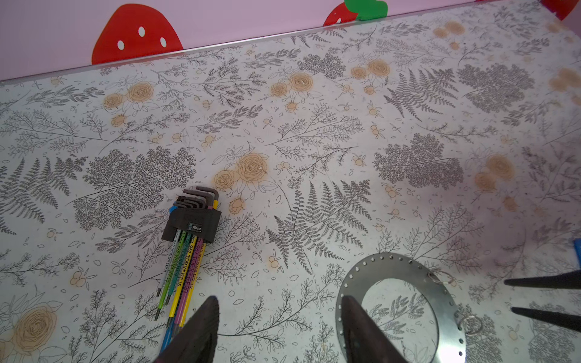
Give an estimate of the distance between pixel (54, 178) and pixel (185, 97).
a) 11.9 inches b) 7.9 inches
b
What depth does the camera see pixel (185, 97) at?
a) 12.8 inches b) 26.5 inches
a
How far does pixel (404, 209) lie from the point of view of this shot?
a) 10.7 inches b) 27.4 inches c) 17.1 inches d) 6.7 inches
a
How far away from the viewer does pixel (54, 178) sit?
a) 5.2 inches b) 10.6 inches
b
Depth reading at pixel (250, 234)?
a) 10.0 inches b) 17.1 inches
a
